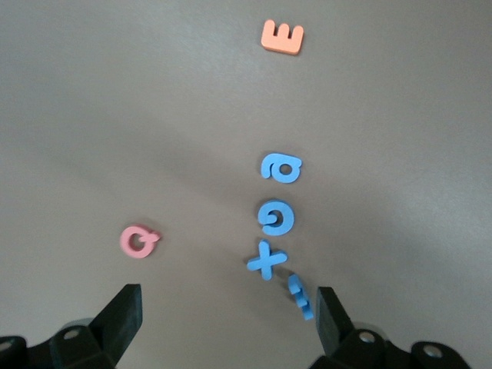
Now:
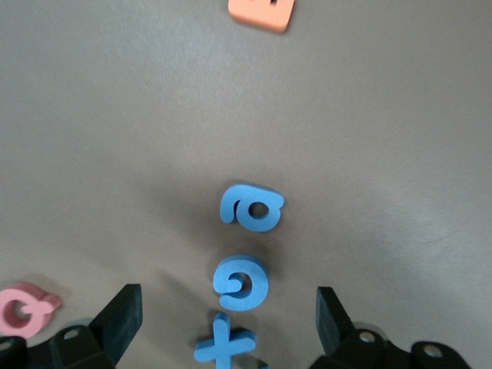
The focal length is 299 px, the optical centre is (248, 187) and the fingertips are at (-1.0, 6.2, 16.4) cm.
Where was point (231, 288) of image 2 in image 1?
[270, 221]
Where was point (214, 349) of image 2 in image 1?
[260, 261]
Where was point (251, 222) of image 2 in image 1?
[281, 177]
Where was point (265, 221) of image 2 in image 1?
[290, 176]
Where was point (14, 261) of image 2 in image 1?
[133, 210]
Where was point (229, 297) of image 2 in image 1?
[268, 227]
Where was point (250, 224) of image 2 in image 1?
[281, 178]
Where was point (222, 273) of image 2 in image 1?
[263, 211]
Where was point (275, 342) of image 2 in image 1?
[301, 259]
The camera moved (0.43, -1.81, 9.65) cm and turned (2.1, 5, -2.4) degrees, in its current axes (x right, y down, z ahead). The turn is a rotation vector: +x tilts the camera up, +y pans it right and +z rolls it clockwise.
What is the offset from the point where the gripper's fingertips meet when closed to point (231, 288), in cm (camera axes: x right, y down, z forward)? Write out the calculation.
Same point in image 1: (270, 221)
Lens distortion: small
With the camera's turn undone = (270, 221) rotated by (-2.1, -5, 2.4) degrees = (242, 232)
Disparity in y = 232 - 288 = -56 px
Pixels from centre = 232 - 187 = 45 px
Depth = (focal length * move down - pixels from centre * move ahead) / disparity = (299 * (-1.81) - 45 * 9.65) / (-56) = (-541.19 - 434.25) / (-56) = -975.44 / (-56) = 17.4 cm
Right of the camera = (x - centre x) * depth / focal length = (231 - 248) * 17.4 / 299 = -1.0 cm
Down from the camera = (y - centre y) * depth / focal length = (288 - 187) * 17.4 / 299 = 5.9 cm
From the fingertips = (right, down, depth) - fingertips = (-1.0, 5.9, 17.4) - (-1.0, 6.2, 16.4) = (0.0, -0.3, 1.0) cm
Between the fingers? maybe
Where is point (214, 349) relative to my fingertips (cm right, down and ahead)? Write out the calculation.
Same point in image 1: (260, 261)
Lens distortion: small
With the camera's turn undone = (260, 261) rotated by (-2.1, -5, 2.4) degrees = (231, 273)
Disparity in y = 273 - 349 = -76 px
Pixels from centre = 273 - 187 = 86 px
Depth = (focal length * move down - pixels from centre * move ahead) / disparity = (299 * (-1.81) - 86 * 9.65) / (-76) = (-541.19 - 829.9) / (-76) = -1371.09 / (-76) = 18.0 cm
Right of the camera = (x - centre x) * depth / focal length = (214 - 248) * 18.0 / 299 = -2.0 cm
Down from the camera = (y - centre y) * depth / focal length = (349 - 187) * 18.0 / 299 = 9.8 cm
From the fingertips = (right, down, depth) - fingertips = (-2.0, 9.8, 18.0) - (-1.0, 6.2, 16.4) = (-1.0, 3.6, 1.6) cm
Between the fingers? no
